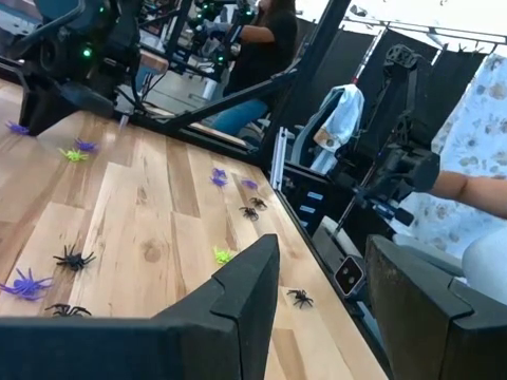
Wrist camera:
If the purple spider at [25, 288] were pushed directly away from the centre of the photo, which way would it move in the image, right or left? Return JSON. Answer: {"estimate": "left"}
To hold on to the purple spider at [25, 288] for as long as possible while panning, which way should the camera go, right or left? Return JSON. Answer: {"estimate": "left"}
